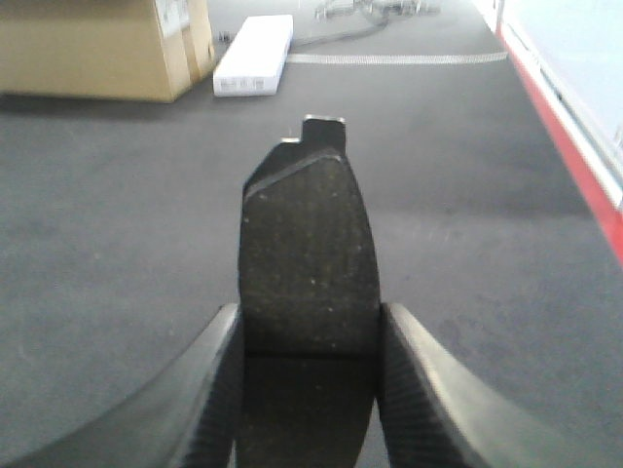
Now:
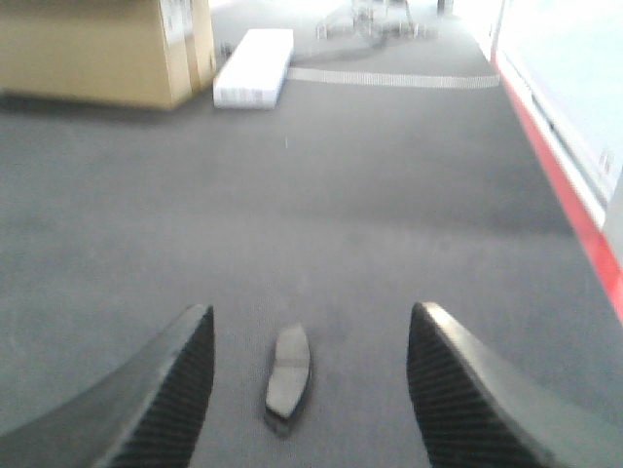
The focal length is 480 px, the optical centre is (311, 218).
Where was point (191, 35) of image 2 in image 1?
[187, 26]
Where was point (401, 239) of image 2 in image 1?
[411, 227]
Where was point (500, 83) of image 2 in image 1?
[507, 58]
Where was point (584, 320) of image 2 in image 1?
[605, 305]
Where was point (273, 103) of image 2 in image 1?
[274, 90]
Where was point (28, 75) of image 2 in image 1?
[25, 73]
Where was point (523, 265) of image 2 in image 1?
[538, 250]
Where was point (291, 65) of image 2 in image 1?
[291, 49]
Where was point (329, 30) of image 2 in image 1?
[329, 10]
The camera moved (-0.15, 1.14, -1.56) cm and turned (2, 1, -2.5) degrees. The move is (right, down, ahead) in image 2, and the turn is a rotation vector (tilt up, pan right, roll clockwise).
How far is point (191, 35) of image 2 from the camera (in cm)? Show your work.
Same point in image 1: (187, 26)
Lens distortion: small
Corrected for the turn = (187, 26) rotated by (-2, -1, 2.5) degrees = (188, 39)
Disparity in y = 39 - 35 = 4 px, too small to triangulate
Depth by eye: about 111.7 cm
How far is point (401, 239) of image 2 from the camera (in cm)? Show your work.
Same point in image 1: (411, 227)
Lens distortion: small
Corrected for the turn = (411, 227) rotated by (-2, -1, 2.5) degrees = (402, 248)
Disparity in y = 248 - 239 = 9 px, too small to triangulate
Depth by eye: about 63.4 cm
